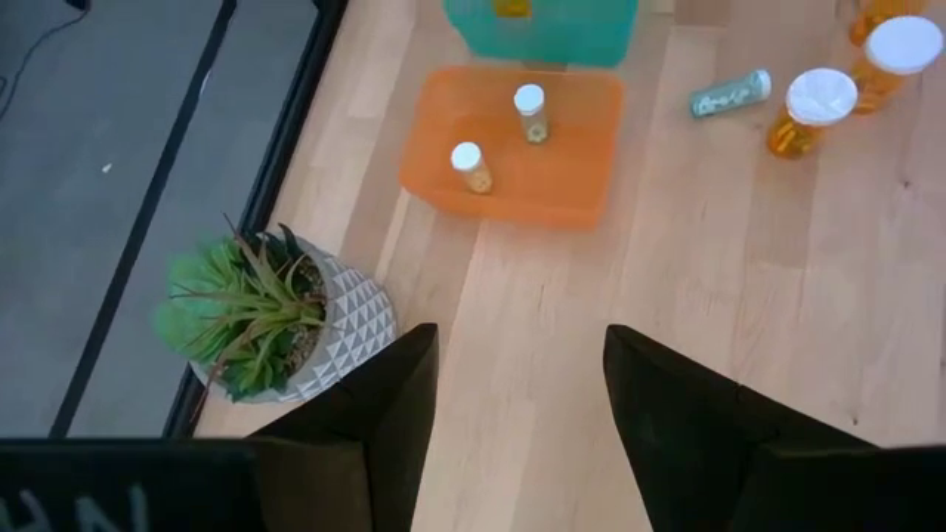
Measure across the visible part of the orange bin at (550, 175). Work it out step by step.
Real size ≈ 19.2 cm
Edge pixels: (413, 127), (614, 155)
Size in pixels = √((614 − 413)² + (155 − 127)²) = 203 px
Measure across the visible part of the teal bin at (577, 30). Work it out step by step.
Real size ≈ 16.9 cm
Edge pixels: (460, 33), (630, 33)
Size in pixels = 630 − 460 = 170 px
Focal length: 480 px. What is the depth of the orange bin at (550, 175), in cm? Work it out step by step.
Distance = focal length × real size ÷ size in pixels = 480 × 19.2 ÷ 203 = 45.4 cm
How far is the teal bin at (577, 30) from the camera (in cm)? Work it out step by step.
Distance = focal length × real size ÷ size in pixels = 480 × 16.9 ÷ 170 = 47.7 cm
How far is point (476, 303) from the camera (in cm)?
45.2
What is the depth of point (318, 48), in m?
0.569
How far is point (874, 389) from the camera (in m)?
0.360
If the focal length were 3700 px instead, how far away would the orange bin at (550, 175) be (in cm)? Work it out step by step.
Distance = focal length × real size ÷ size in pixels = 3700 × 19.2 ÷ 203 = 350.0 cm
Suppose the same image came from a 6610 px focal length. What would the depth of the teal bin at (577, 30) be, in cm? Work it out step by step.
Distance = focal length × real size ÷ size in pixels = 6610 × 16.9 ÷ 170 = 657.1 cm
